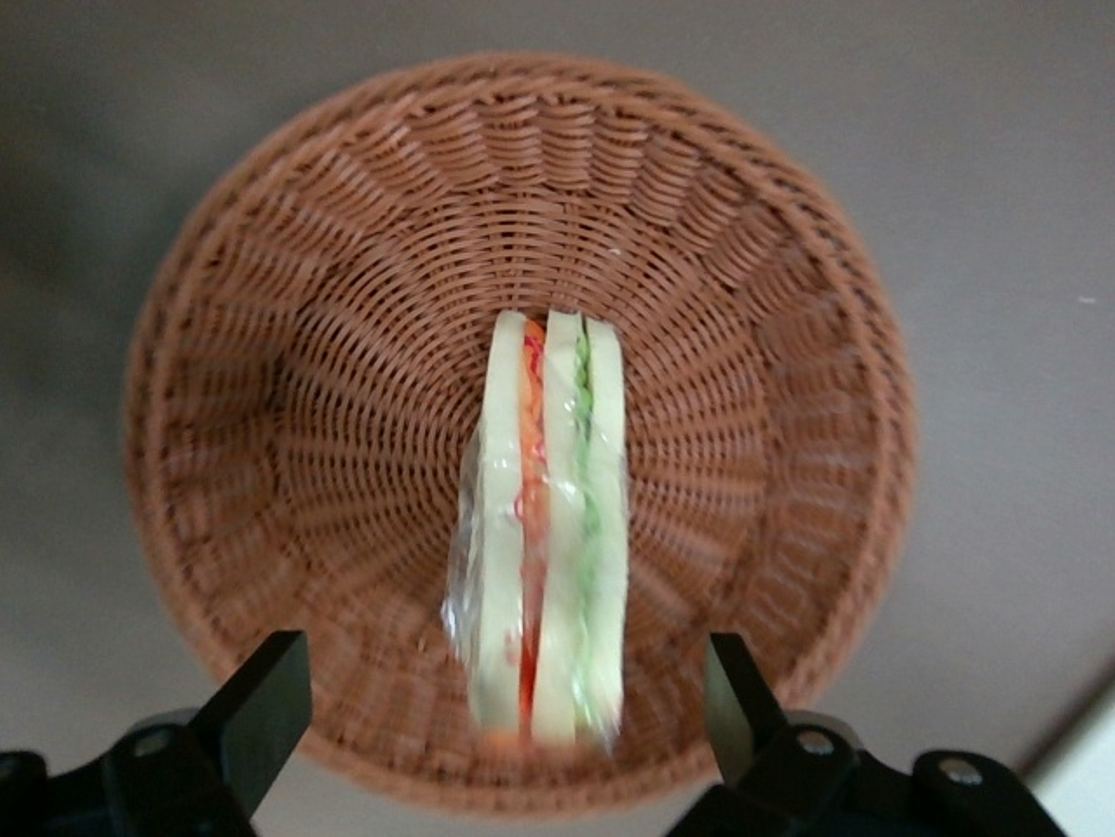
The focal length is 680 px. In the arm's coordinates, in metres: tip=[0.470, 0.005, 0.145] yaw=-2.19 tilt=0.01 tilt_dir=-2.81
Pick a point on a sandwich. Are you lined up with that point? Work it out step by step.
Sandwich: pixel (547, 525)
Spot straight below the gripper: (522, 557)
Error right in the image ≈ 0.008 m
Error up in the image ≈ 0.009 m
Image right, in the arm's axes = (cos(yaw), sin(yaw)) = (cos(-2.19), sin(-2.19)) = (-0.580, -0.814)
Image up, in the arm's axes = (-sin(yaw), cos(yaw)) = (0.814, -0.580)
Move = error right · image right + error up · image up = 0.008 · (-0.580, -0.814) + 0.009 · (0.814, -0.580) = (0.003, -0.012) m
Goal = tip + move = (0.470, 0.005) + (0.003, -0.012) = (0.473, -0.007) m
Distance to move = √(0.003² + (-0.012)²) = 0.012 m
Lined up (within 0.02 m)? 0.012 < 0.02, so yes
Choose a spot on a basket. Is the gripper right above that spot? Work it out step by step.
Basket: pixel (297, 401)
Spot straight below the gripper: (522, 557)
Error right in the image ≈ -0.098 m
Error up in the image ≈ 0.042 m
Image right, in the arm's axes = (cos(yaw), sin(yaw)) = (cos(-2.19), sin(-2.19)) = (-0.580, -0.814)
Image up, in the arm's axes = (-sin(yaw), cos(yaw)) = (0.814, -0.580)
Move = error right · image right + error up · image up = -0.098 · (-0.580, -0.814) + 0.042 · (0.814, -0.580) = (0.091, 0.055) m
Goal = tip + move = (0.470, 0.005) + (0.091, 0.055) = (0.561, 0.060) m
Distance to move = √(0.091² + 0.055²) = 0.106 m
Lined up (within 0.02 m)? 0.106 ≥ 0.02, so no
